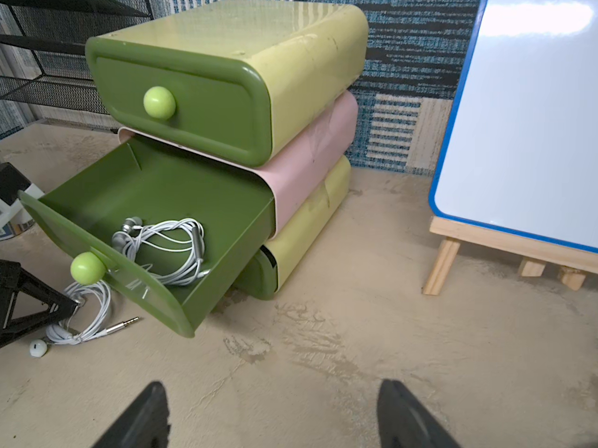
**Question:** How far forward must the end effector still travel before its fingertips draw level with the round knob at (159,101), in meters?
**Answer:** 0.199

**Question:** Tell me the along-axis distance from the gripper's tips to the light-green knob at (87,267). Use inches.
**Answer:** 5.3

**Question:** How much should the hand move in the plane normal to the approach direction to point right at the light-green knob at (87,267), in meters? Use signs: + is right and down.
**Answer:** [-0.143, 0.048]

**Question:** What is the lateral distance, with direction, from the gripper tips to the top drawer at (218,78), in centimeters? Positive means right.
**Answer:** -4.1

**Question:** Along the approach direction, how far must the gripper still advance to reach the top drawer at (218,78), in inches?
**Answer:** 6.9

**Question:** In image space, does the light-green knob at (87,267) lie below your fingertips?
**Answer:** no

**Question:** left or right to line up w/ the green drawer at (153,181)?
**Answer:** left

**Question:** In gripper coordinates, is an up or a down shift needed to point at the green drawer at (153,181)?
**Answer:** down

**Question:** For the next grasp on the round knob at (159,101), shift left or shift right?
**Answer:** left

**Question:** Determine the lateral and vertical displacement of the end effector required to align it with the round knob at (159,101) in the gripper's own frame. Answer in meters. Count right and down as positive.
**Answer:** [-0.093, -0.055]

